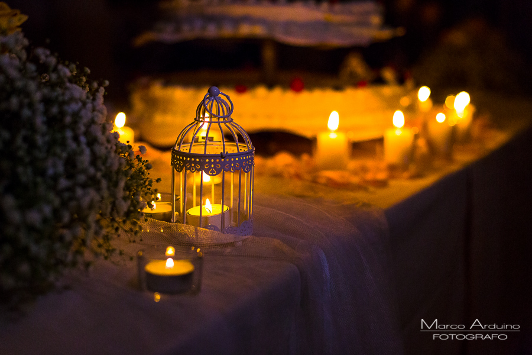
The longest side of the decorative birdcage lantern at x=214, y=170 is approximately 14.0 centimetres.
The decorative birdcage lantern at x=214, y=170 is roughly 7.9 centimetres across.
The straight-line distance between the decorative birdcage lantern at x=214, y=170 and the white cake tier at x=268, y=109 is 36.1 centimetres.
